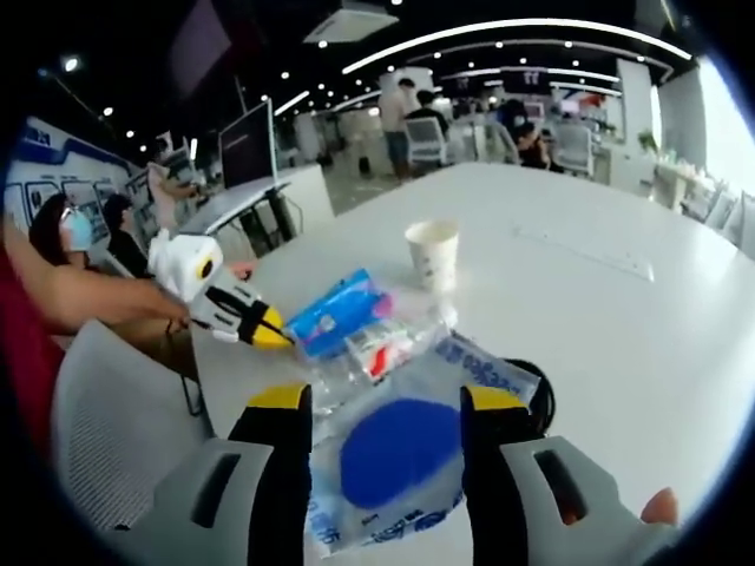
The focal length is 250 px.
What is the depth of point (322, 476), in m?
0.156
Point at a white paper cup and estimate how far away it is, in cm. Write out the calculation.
Location: (437, 235)
Endpoints: (431, 221), (431, 291)
Size in pixels = 291 − 221 = 70 px
True size ≈ 9.9 cm
Depth = focal length × true size / size in pixels = 250 × 9.9 / 70 = 35.4 cm
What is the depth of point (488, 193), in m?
0.630
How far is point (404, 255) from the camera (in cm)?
43.9
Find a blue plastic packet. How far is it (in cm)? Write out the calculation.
Location: (352, 305)
Endpoints: (302, 347), (376, 288)
Size in pixels = √((376 − 302)² + (347 − 288)²) = 95 px
True size ≈ 11.3 cm
Depth = focal length × true size / size in pixels = 250 × 11.3 / 95 = 29.7 cm
